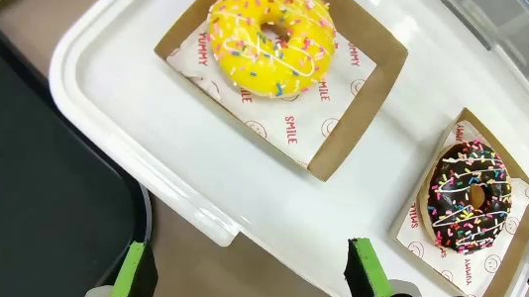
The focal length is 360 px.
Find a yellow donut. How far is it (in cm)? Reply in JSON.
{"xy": [271, 68], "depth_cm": 22.8}
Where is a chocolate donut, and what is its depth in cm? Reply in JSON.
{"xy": [464, 222], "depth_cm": 24.1}
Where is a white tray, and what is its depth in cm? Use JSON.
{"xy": [192, 154], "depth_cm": 23.7}
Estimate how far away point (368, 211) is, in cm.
26.3
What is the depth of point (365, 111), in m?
0.255
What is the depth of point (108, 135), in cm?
21.2
